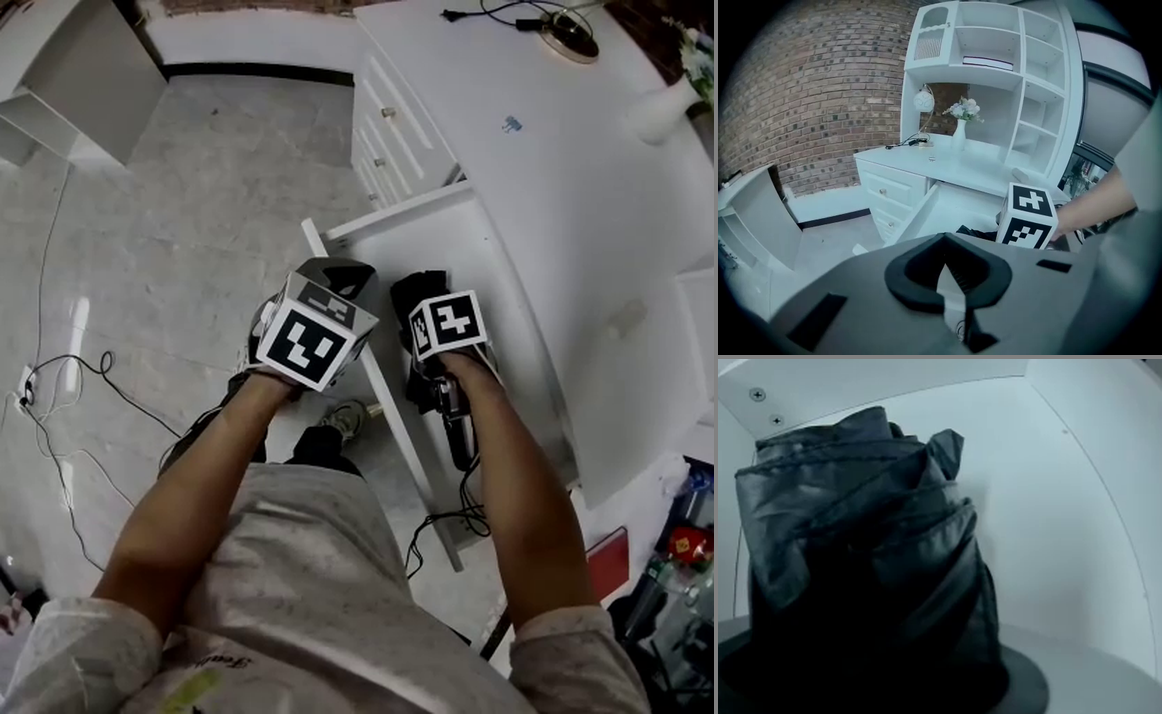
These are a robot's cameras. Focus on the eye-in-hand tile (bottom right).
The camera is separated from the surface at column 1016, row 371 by 18cm.
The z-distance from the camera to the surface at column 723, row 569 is 10cm.
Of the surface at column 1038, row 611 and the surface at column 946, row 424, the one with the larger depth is the surface at column 946, row 424.
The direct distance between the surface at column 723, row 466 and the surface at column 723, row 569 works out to 9cm.
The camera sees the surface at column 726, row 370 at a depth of 7cm.
